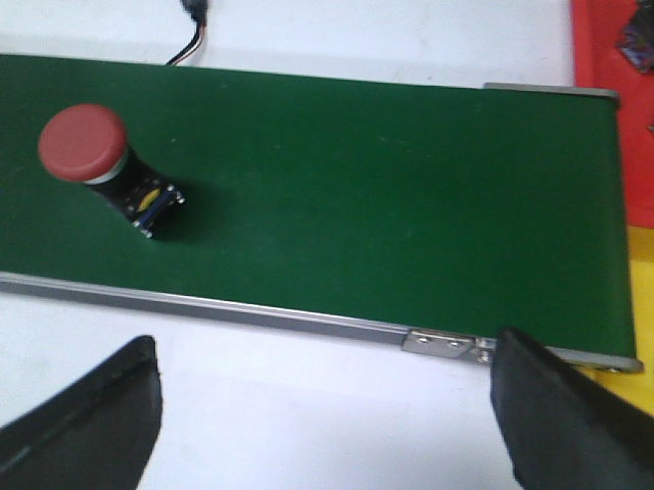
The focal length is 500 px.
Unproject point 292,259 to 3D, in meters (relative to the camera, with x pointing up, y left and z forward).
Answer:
(-0.014, 0.017, 0.273)

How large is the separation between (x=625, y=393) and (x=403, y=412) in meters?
0.13

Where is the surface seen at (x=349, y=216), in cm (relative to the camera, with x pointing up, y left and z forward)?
(0.9, -1.5, 27.9)

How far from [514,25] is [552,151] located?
0.559 ft

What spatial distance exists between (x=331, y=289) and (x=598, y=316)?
134 mm

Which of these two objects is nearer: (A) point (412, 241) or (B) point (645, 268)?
(A) point (412, 241)

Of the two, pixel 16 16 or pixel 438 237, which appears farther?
pixel 16 16

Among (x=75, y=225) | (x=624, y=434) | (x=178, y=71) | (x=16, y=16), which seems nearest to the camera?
(x=624, y=434)

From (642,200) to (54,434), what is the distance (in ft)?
1.23

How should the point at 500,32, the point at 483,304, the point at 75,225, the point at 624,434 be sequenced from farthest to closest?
the point at 500,32
the point at 75,225
the point at 483,304
the point at 624,434

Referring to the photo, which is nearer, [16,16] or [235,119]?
[235,119]

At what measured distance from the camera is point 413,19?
0.41 meters

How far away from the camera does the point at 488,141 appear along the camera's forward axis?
290 millimetres

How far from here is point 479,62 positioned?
393 mm

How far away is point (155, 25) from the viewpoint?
0.43m

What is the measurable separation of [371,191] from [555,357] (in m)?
0.19

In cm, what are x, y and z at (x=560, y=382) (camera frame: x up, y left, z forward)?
(-2.6, -4.1, 8.8)

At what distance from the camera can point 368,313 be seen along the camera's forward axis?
10.25 inches

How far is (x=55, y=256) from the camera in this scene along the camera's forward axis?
0.28 m

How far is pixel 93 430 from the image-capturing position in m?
0.08

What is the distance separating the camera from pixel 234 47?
0.41 m

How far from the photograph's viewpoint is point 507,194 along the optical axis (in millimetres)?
279

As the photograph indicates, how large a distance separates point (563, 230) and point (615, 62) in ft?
0.64
